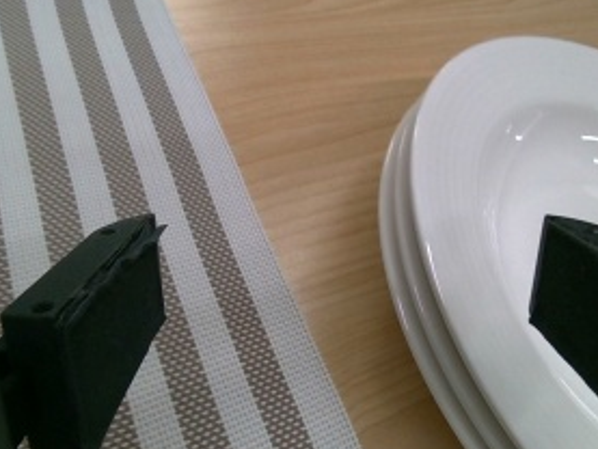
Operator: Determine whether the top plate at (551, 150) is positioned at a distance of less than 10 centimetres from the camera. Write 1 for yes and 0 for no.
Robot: 0
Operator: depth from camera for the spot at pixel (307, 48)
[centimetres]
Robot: The spot at pixel (307, 48) sits about 23.6 centimetres away.
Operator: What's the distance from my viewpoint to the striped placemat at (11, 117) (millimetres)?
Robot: 171 millimetres, roughly.
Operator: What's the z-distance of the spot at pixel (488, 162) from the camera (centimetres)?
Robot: 16.9 centimetres.
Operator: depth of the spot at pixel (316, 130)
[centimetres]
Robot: Approximately 20.9 centimetres.
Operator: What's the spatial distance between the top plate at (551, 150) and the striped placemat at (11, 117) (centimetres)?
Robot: Roughly 21.4 centimetres in a straight line.
